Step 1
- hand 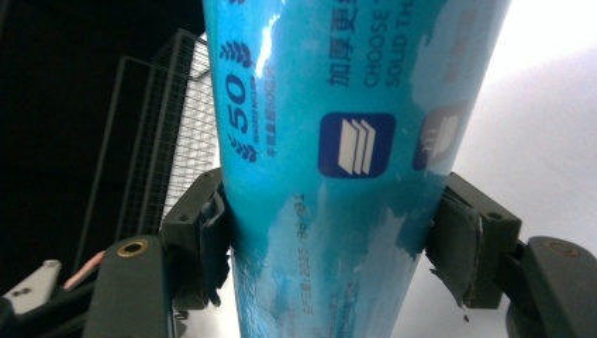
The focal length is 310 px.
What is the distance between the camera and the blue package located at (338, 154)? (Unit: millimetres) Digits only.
55
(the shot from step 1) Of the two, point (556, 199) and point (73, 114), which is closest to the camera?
point (556, 199)
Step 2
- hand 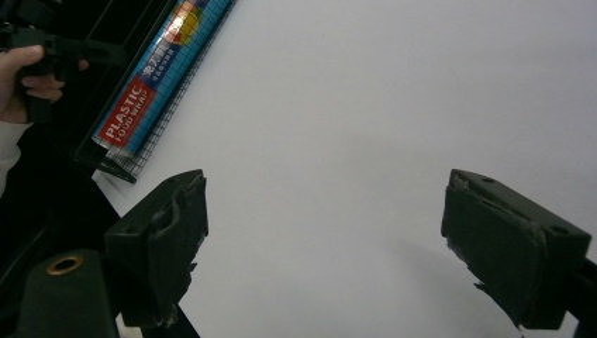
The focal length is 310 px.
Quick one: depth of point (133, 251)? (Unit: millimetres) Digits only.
62
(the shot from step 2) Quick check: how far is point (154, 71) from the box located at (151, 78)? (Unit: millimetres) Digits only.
11
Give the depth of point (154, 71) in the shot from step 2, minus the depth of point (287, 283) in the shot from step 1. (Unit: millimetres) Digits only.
366
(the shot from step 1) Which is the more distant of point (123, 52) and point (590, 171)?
point (123, 52)
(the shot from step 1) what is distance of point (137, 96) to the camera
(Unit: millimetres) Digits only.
678
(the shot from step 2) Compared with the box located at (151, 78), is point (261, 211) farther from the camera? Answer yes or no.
no
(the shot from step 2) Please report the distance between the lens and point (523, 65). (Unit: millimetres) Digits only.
172
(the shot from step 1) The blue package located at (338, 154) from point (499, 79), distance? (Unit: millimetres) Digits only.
161
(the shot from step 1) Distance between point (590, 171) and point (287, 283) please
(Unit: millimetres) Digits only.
147
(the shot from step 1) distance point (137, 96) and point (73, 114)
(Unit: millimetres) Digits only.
127
